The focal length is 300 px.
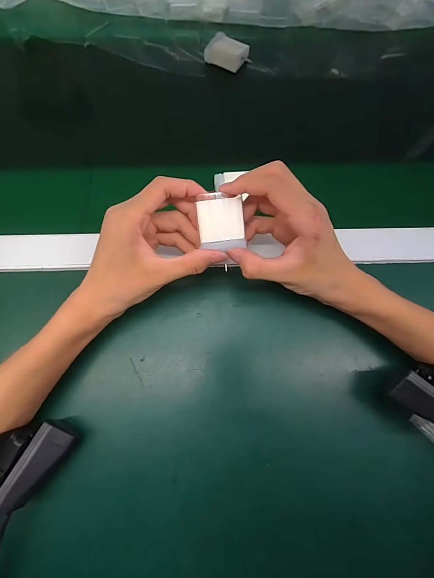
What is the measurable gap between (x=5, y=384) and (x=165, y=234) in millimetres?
181

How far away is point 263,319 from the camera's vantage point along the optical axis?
0.317 m

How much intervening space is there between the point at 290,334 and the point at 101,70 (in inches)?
37.54

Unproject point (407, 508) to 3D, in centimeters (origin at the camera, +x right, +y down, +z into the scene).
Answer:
(17.1, 19.8, 27.5)

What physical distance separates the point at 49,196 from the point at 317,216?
0.621 metres

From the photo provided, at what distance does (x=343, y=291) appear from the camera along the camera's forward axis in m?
0.271

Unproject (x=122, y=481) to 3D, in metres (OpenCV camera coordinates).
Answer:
(-0.087, 0.177, 0.282)

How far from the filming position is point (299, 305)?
31.5 cm

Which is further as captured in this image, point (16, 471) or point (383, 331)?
point (383, 331)

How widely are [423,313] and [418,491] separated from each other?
0.533 ft

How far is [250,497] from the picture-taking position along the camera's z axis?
274mm

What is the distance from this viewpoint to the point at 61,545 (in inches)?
10.54

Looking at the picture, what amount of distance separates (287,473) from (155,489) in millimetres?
123

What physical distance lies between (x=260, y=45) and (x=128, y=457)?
0.658 meters

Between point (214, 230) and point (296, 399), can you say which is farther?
point (296, 399)

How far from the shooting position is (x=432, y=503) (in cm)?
27.7

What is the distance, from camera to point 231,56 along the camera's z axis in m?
0.399

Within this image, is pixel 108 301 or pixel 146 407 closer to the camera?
pixel 108 301

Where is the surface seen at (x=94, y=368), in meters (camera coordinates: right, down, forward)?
(-0.120, 0.078, 0.299)

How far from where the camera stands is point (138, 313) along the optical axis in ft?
1.022

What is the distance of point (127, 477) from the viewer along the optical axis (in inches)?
11.12
